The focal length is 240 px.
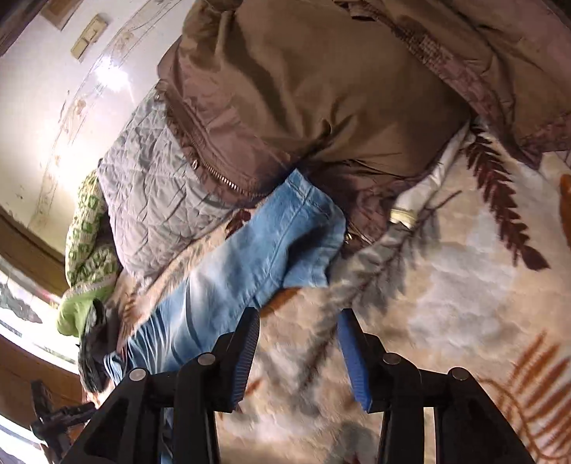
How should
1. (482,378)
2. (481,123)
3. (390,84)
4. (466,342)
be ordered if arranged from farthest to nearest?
(481,123), (390,84), (466,342), (482,378)

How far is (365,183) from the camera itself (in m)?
0.221

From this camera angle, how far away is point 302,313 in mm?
234

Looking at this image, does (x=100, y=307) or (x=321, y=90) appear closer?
(x=321, y=90)

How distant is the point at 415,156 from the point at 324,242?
0.126m

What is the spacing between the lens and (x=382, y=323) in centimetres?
18.1

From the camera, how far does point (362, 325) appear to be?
190mm

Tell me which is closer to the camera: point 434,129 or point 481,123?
point 434,129

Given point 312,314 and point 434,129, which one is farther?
point 312,314

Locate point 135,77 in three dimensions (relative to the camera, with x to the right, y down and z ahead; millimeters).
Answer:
(-481, -504, 533)

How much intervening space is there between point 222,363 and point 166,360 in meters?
0.272

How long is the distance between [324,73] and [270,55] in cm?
6.3

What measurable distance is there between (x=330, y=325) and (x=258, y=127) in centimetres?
19.4

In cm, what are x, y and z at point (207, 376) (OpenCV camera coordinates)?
(-2.6, 4.6, 6.5)

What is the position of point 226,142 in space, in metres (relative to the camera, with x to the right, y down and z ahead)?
(-0.061, -0.092, 0.229)

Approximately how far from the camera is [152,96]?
0.387m

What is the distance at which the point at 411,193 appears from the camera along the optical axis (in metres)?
0.213

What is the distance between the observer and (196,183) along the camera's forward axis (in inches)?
13.11

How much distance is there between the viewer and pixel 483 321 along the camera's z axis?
0.412ft

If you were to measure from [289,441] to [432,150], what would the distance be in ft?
0.971

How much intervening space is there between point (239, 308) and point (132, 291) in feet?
1.375

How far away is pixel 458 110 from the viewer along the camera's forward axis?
0.163m

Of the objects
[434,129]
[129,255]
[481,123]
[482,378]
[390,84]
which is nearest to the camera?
[482,378]
